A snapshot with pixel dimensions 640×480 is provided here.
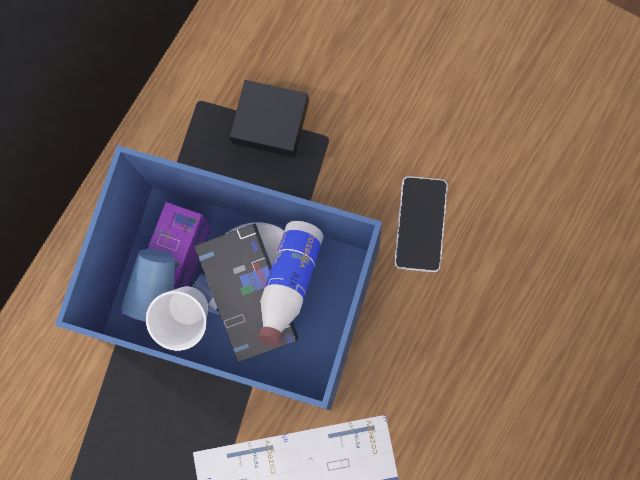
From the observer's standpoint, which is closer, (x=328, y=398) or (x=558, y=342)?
(x=328, y=398)

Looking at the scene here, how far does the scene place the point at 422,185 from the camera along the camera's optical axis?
5.223 feet

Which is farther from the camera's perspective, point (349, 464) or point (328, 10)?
point (328, 10)

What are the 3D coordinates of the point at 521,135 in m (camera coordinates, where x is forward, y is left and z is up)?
(1.608, -0.319, 0.165)

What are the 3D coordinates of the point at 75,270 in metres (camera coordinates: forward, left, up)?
(1.374, 0.330, -0.041)

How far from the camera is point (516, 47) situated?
1634mm

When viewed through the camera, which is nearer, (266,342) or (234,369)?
(266,342)

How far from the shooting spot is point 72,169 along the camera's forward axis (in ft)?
7.03

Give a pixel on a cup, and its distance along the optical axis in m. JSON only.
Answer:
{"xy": [148, 281], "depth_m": 1.400}

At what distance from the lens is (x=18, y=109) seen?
5.841ft

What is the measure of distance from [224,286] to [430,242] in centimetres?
35.2

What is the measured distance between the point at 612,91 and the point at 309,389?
2.200 ft

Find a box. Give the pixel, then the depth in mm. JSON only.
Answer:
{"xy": [269, 118], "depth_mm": 1587}

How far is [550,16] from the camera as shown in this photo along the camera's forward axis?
5.384 ft

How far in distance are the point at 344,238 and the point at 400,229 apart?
97 millimetres

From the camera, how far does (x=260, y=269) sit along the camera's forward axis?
1.40 meters

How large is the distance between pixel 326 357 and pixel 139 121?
48.4 centimetres

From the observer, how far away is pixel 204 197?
1.56 meters

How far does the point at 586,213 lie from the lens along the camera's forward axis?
1.58 metres
